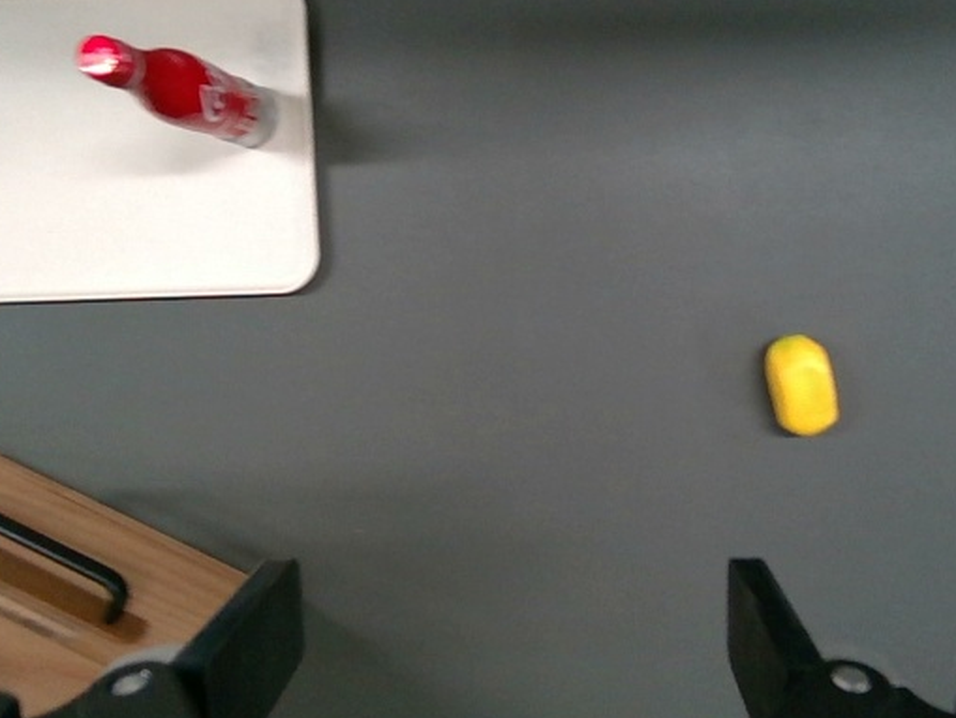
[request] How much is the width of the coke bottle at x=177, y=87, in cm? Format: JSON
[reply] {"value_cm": 4.9}
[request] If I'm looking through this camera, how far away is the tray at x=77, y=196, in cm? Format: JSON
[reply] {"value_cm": 62.4}
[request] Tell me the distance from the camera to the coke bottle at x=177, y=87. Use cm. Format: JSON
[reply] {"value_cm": 48.1}
